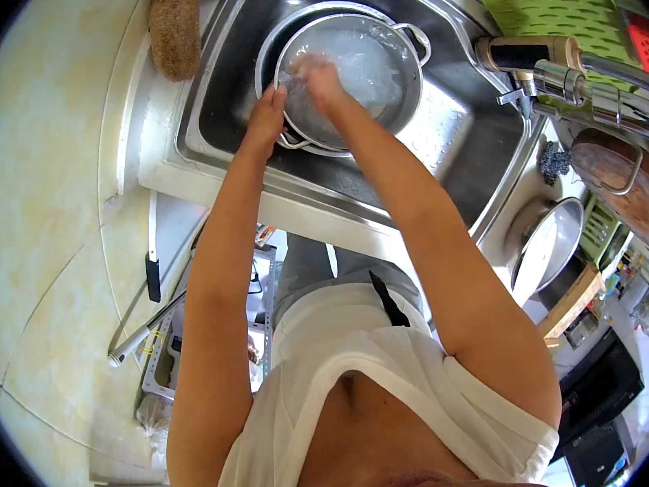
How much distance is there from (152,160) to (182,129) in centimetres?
7.4

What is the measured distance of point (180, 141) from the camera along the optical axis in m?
0.33

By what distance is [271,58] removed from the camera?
36.4 centimetres

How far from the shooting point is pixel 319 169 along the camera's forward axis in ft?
1.64

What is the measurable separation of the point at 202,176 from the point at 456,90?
565 millimetres

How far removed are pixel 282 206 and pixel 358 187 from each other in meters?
0.16

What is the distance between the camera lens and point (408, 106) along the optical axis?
399 millimetres

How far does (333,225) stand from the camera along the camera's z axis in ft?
1.39

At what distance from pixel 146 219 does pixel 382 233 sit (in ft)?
1.55

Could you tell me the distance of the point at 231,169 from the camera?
0.32 metres

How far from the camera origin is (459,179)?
0.57m

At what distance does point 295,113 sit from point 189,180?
0.23m

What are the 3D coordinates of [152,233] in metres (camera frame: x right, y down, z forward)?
(-0.372, -0.016, 0.450)

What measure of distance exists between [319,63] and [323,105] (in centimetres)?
8.2

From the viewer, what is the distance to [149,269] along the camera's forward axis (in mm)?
499

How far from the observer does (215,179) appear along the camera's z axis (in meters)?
0.36

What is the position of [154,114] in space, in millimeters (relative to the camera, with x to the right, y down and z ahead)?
(-267, -193, 283)

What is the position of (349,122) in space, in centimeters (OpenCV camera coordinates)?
(3.6, -17.6, 33.4)
